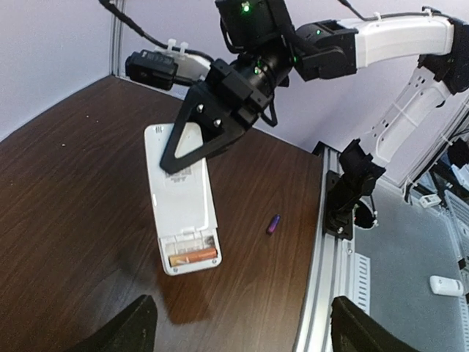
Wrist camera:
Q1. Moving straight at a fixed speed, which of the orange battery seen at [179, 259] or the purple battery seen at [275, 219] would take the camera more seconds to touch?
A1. the purple battery

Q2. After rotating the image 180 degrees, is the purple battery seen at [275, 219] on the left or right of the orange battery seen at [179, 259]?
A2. left

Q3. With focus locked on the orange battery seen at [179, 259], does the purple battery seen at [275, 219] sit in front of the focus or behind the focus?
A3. behind the focus

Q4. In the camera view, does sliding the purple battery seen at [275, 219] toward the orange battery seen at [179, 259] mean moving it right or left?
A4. left

